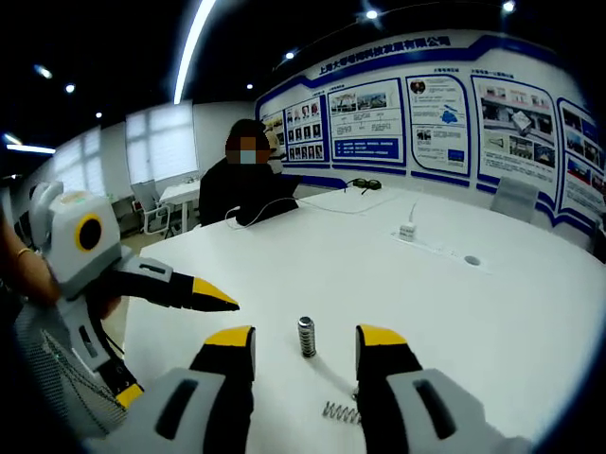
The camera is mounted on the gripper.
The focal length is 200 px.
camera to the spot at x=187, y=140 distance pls Around 348.5 centimeters.
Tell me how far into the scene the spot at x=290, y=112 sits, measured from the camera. Around 315.5 centimeters.
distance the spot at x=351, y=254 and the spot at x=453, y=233 Around 31.5 centimeters.
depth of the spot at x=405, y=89 Around 153.6 centimeters.
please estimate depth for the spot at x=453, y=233 Around 43.7 centimeters.
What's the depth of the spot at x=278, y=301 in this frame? Around 28.1 centimeters.
